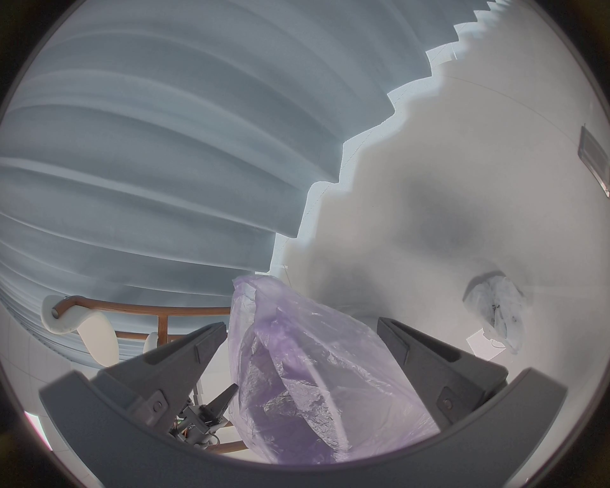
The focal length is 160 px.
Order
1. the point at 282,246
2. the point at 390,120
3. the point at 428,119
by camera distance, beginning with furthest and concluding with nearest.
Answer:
the point at 282,246
the point at 390,120
the point at 428,119

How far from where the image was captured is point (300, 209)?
51.0 cm

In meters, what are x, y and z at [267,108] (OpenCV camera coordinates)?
(-0.074, -0.276, 0.272)

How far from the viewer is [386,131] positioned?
0.348 meters

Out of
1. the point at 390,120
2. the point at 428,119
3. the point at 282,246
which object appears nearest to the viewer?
the point at 428,119

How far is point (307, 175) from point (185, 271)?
532mm

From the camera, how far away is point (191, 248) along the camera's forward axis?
42.6 cm

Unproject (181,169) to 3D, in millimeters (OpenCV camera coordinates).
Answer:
(-269, -164, 289)

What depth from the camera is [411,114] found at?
0.956ft

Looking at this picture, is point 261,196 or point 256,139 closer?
point 256,139

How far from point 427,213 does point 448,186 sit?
6.7cm

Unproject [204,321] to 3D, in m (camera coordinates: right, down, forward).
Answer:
(-0.517, 0.403, 0.722)

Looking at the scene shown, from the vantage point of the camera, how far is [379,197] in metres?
0.353

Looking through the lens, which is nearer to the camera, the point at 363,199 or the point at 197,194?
the point at 197,194

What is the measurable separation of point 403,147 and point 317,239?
334 mm

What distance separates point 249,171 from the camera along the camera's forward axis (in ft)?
1.291

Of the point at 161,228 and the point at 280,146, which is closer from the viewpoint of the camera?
the point at 280,146

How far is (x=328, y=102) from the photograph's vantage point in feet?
1.016

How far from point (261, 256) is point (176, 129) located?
45.9 cm

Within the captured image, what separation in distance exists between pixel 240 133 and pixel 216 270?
486 millimetres

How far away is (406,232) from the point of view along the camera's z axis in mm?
295

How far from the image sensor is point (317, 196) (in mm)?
518

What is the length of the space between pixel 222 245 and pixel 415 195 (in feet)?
1.751
